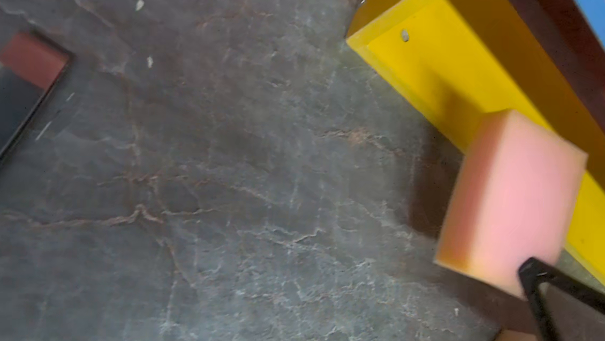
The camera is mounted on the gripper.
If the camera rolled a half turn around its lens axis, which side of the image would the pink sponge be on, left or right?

Left.

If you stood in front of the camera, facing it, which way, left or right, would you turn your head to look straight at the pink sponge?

Left.

